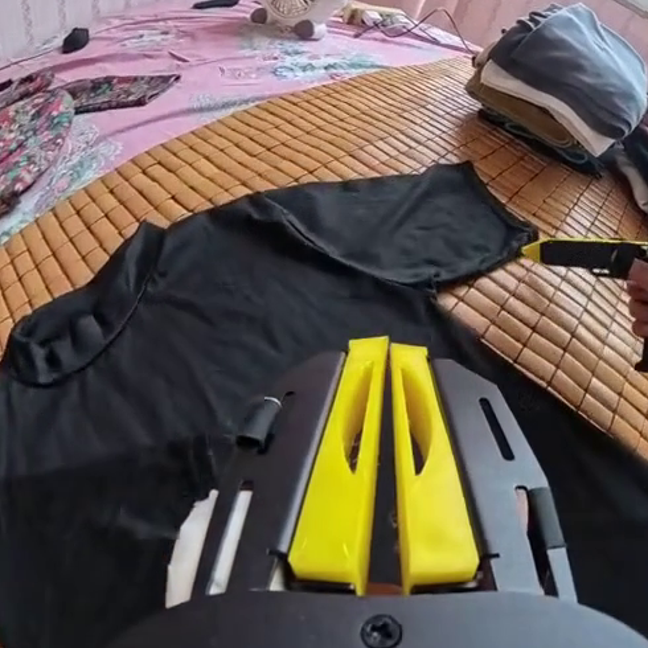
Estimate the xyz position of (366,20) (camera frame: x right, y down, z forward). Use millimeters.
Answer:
(80, -875, 870)

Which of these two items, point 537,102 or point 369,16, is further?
point 369,16

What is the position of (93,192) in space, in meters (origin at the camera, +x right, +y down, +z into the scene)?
(-0.305, -0.168, 0.427)

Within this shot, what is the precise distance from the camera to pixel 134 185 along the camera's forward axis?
43.3cm

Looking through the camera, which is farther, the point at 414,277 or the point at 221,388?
the point at 414,277

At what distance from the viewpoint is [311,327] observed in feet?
1.100

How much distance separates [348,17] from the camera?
35.06 inches

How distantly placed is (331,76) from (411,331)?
0.592 metres

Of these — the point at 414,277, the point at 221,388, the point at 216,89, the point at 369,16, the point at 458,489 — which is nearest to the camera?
the point at 458,489

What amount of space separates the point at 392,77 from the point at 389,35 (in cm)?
35.5

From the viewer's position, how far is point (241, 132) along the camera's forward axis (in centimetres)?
50.7

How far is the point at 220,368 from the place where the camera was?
12.14 inches

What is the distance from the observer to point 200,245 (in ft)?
1.217

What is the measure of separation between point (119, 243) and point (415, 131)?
46.4 centimetres

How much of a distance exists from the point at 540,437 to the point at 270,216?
34.1 cm

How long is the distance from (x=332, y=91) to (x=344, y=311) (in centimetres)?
48.3

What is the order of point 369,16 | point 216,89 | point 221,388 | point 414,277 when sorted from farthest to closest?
point 369,16 → point 216,89 → point 414,277 → point 221,388

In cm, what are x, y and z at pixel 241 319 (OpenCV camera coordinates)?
(-7.4, -0.4, 33.4)

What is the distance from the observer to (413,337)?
0.336 m

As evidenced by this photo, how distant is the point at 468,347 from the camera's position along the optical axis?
0.331 metres

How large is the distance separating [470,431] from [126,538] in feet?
0.868

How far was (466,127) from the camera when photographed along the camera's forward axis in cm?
58.1
